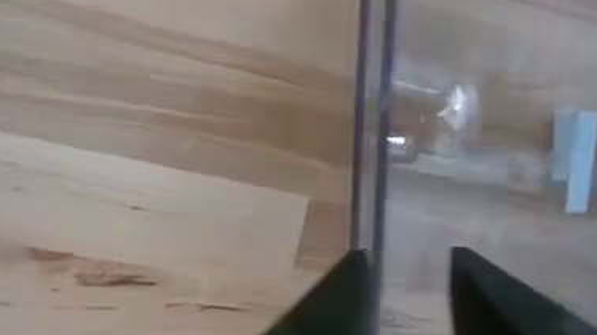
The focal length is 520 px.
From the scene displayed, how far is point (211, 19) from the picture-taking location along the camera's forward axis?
0.208 metres

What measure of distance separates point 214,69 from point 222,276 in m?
0.087

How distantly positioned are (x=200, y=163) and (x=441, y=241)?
11.1 centimetres

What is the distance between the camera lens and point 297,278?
22.9cm

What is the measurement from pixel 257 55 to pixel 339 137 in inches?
1.85

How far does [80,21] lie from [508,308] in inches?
7.46

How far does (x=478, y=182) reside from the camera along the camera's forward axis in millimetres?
224

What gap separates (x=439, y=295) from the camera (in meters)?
0.234

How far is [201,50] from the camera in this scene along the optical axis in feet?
0.687

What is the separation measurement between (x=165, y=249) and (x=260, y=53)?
0.298 ft

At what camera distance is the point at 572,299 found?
9.32 inches

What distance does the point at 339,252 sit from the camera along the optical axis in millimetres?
228

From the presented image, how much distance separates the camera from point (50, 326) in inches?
8.99

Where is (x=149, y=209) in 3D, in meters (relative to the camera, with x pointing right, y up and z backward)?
(-0.060, -0.018, -0.221)

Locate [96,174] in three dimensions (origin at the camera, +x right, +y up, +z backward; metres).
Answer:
(-0.080, -0.003, -0.217)

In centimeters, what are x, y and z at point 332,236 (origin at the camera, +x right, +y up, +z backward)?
(1.6, -3.0, -22.6)

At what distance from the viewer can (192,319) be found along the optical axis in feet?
0.753

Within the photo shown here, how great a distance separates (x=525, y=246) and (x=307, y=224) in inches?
4.07
